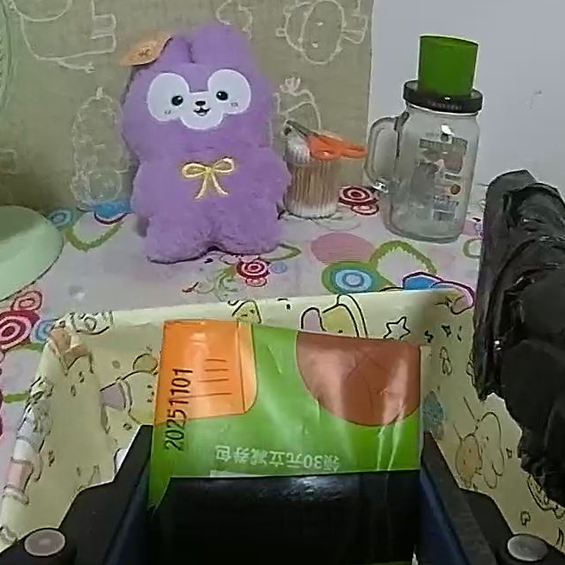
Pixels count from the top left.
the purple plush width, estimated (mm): 121
